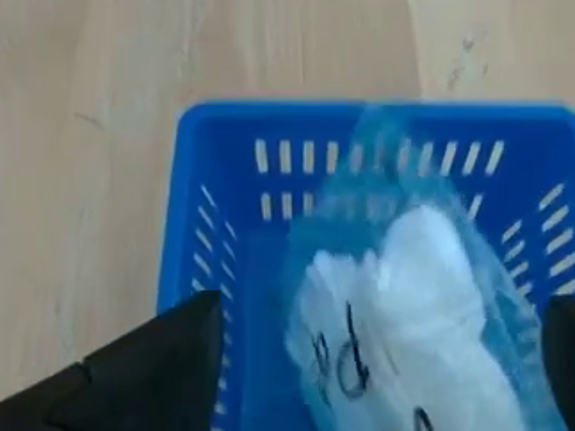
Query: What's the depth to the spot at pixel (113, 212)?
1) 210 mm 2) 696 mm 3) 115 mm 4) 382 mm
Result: 1
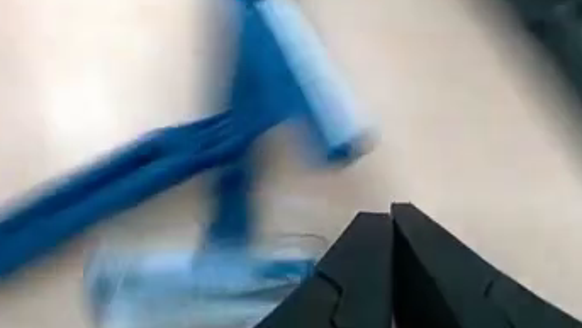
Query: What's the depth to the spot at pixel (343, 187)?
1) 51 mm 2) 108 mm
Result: 2
